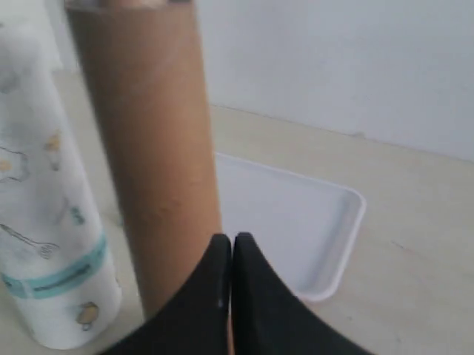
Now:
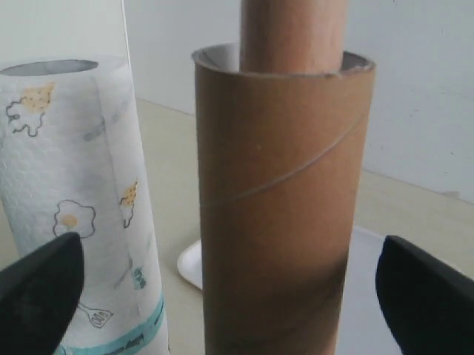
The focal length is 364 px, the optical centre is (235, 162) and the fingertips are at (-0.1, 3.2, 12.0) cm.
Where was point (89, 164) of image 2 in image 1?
[10, 114]
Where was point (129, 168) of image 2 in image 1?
[50, 118]
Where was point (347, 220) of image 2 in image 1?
[203, 120]
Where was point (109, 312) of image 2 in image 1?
[54, 245]
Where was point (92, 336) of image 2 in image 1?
[43, 266]
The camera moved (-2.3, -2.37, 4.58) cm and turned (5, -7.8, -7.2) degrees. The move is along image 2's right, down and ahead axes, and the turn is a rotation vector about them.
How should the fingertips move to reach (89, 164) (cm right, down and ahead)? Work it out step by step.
Same point in image 1: (10, 114)
Lens distortion: small
With the camera's turn undone = (10, 114) rotated by (-5, 7.8, 7.2) degrees = (80, 126)
Disparity in y = 126 - 164 = -38 px
Pixels from centre = 126 - 162 = -36 px
Depth = (focal length * move down - pixels from centre * move ahead) / disparity = (364 * (-2.37) - (-36) * 4.58) / (-38) = (-862.68 - (-164.88)) / (-38) = -697.8 / (-38) = 18.4 cm
Right of the camera = (x - centre x) * depth / focal length = (89 - 235) * 18.4 / 364 = -7.4 cm
Down from the camera = (y - centre y) * depth / focal length = (164 - 162) * 18.4 / 364 = 0.1 cm
Offset = (right, down, depth) - fingertips = (-7.4, 0.1, 18.4) - (-0.1, 3.2, 12.0) = (-7.3, -3.1, 6.4) cm
Between the fingers? no
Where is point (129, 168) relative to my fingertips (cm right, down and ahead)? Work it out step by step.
Same point in image 1: (50, 118)
Lens distortion: small
With the camera's turn undone = (50, 118) rotated by (-5, 7.8, 7.2) degrees = (114, 133)
Disparity in y = 133 - 168 = -35 px
Pixels from centre = 133 - 162 = -29 px
Depth = (focal length * move down - pixels from centre * move ahead) / disparity = (364 * (-2.37) - (-29) * 4.58) / (-35) = (-862.68 - (-132.82)) / (-35) = -729.86 / (-35) = 20.9 cm
Right of the camera = (x - centre x) * depth / focal length = (129 - 235) * 20.9 / 364 = -6.1 cm
Down from the camera = (y - centre y) * depth / focal length = (168 - 162) * 20.9 / 364 = 0.3 cm
Offset = (right, down, depth) - fingertips = (-6.1, 0.3, 20.9) - (-0.1, 3.2, 12.0) = (-6.0, -2.9, 8.9) cm
Between the fingers? no
